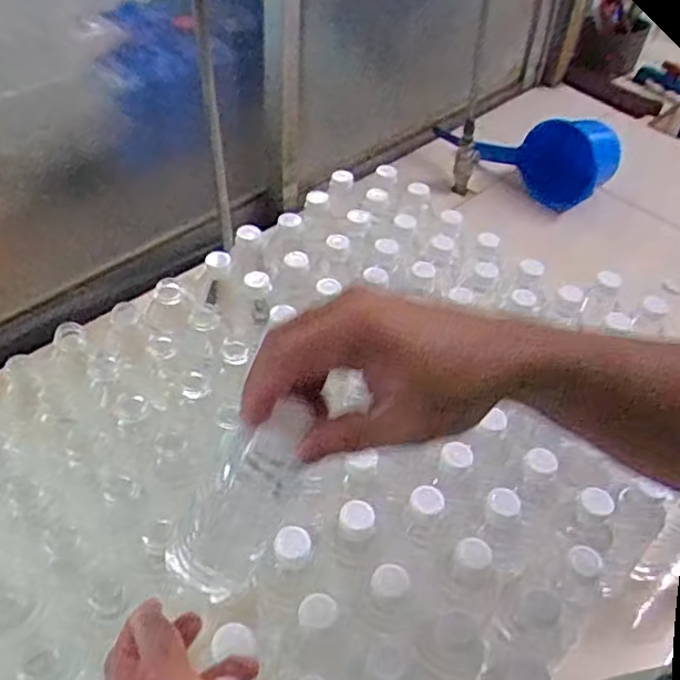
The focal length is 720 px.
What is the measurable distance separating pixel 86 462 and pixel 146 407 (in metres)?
0.068

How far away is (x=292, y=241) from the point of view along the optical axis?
80.0 centimetres

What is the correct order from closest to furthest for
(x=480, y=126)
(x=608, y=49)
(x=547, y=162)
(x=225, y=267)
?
1. (x=225, y=267)
2. (x=547, y=162)
3. (x=480, y=126)
4. (x=608, y=49)

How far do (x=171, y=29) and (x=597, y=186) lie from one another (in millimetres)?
1493

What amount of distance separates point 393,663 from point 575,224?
0.824 m

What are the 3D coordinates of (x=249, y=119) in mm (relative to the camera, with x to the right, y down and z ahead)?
(-123, -300, 973)

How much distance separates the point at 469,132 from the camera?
112.8cm

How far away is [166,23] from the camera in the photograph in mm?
2109

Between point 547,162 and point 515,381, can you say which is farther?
point 547,162

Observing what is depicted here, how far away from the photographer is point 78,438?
60.6cm

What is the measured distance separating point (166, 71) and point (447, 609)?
1850 mm

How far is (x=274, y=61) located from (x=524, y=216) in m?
0.452

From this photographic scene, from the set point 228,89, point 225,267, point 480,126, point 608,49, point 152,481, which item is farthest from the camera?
point 608,49

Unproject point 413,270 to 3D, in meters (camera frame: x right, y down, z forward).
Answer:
(0.080, -0.075, 0.779)

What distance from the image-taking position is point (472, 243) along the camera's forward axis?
2.643ft

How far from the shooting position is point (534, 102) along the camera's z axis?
137.9cm

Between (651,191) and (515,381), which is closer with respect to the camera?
(515,381)

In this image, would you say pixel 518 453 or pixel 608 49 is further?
pixel 608 49

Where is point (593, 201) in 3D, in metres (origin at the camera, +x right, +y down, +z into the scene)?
(0.401, -0.221, 1.137)

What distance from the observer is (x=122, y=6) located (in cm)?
205.1

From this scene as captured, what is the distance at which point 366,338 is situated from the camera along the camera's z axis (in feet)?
1.101

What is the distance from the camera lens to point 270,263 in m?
0.775

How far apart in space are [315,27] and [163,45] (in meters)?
1.362
